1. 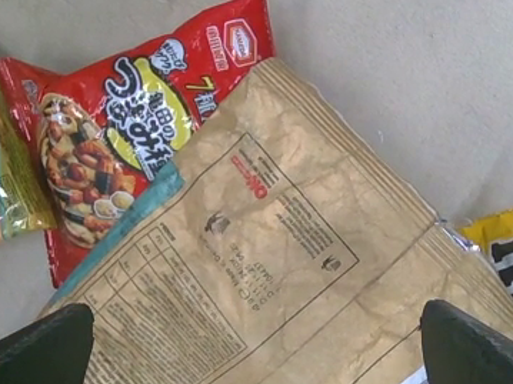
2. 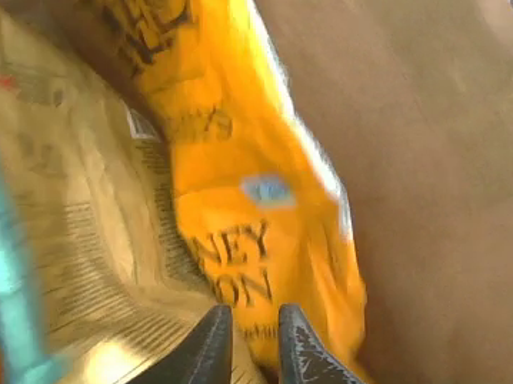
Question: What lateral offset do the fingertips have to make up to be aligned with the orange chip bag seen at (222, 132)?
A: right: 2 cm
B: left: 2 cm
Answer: B: left: 2 cm

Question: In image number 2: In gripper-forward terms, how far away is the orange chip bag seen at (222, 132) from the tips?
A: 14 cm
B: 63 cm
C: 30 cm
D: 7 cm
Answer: A: 14 cm

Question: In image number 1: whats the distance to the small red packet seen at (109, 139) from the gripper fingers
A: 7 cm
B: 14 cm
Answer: B: 14 cm

